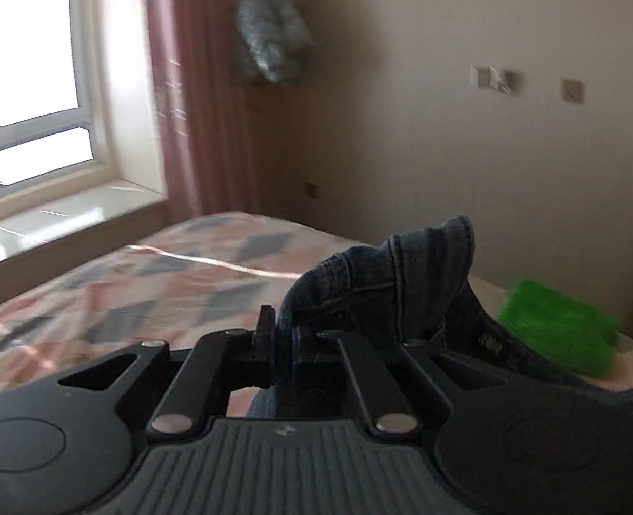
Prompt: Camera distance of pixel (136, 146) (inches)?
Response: Approximately 77.9 inches.

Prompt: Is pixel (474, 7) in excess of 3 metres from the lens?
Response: no

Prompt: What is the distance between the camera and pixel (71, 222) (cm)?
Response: About 156.4 centimetres.

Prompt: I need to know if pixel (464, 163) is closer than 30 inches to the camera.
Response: no

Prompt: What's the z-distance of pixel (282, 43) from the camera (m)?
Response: Somewhere near 1.523 metres.

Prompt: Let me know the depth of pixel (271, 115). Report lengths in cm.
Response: Pixel (271, 115) sits about 203.2 centimetres away.

